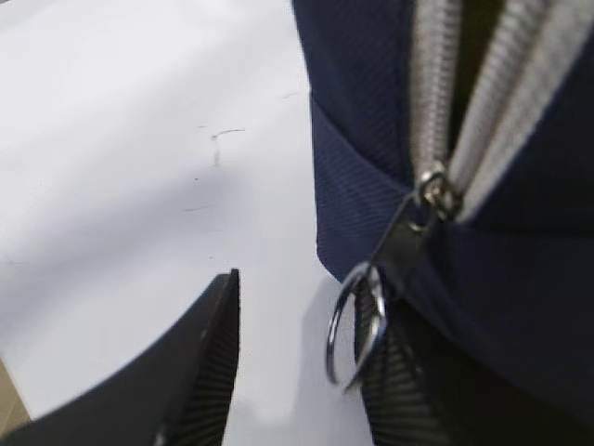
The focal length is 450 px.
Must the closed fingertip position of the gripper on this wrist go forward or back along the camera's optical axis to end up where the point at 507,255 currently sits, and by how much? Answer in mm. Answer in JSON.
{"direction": "back", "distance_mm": 41}

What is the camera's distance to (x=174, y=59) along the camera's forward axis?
1.170 ft

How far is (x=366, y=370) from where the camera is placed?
0.11 m

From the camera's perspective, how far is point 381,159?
0.304 feet

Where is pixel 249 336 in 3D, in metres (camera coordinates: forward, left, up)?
(0.178, 0.019, -0.051)

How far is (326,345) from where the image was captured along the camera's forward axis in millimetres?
168

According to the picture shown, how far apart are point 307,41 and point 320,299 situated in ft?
0.38

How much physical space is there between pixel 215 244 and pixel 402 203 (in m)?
0.14

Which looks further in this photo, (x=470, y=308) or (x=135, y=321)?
(x=135, y=321)

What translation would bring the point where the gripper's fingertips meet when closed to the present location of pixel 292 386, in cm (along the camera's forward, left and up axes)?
(4.1, 0.1, -3.9)

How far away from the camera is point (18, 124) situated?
0.32 metres

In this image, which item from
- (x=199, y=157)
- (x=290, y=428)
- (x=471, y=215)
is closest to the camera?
(x=471, y=215)

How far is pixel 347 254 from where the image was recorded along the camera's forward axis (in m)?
0.14

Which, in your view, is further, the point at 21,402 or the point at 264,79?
the point at 264,79

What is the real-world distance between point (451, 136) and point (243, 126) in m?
0.21

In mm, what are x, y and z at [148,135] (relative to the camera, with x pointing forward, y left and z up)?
(288, 95, 45)

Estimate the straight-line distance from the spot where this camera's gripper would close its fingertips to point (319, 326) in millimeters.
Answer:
59

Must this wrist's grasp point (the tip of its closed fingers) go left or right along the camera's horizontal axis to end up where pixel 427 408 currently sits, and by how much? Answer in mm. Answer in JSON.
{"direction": "right", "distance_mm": 19}

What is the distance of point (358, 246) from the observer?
0.423ft

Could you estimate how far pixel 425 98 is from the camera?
74mm

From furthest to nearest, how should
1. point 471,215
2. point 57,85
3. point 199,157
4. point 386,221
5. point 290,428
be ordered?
point 57,85 → point 199,157 → point 290,428 → point 386,221 → point 471,215

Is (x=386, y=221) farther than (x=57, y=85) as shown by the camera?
No

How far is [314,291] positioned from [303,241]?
2.8 centimetres

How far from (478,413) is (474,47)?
0.168 ft

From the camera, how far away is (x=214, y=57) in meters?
0.35

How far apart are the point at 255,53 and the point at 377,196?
0.886 ft

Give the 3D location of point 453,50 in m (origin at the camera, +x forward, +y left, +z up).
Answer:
(0.067, -0.022, 0.023)
